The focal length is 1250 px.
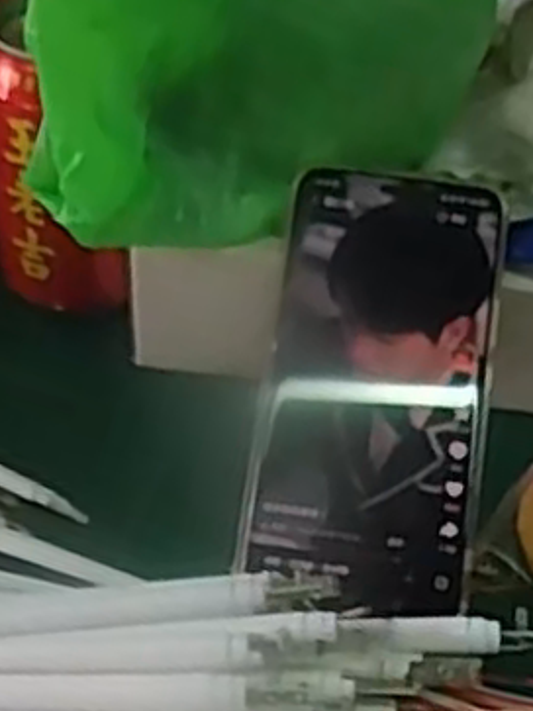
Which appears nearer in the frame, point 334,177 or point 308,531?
point 308,531

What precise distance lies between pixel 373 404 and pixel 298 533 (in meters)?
0.051

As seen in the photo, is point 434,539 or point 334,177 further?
point 334,177

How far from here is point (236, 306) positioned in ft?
1.570

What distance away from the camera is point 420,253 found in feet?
1.466

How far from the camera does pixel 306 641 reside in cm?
36.2

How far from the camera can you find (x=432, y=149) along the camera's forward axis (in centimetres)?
48.6

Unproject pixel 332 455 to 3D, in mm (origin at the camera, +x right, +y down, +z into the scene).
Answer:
(22, 34, 421)

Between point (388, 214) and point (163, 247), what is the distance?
0.084 metres

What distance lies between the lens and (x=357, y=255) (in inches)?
17.66

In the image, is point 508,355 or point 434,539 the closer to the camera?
point 434,539

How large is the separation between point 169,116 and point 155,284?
0.205ft

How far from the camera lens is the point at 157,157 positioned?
459 millimetres

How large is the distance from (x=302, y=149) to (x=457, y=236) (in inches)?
2.81

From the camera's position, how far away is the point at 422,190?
0.456 metres

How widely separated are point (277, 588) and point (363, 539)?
0.131 feet

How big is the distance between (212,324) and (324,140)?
0.081 m

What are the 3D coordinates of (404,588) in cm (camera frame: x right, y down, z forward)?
(4.6, 7.7, 40.6)

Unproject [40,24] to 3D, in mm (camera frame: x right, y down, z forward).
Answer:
(-68, -100, 396)

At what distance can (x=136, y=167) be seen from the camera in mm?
448

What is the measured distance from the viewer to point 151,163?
45.6 cm
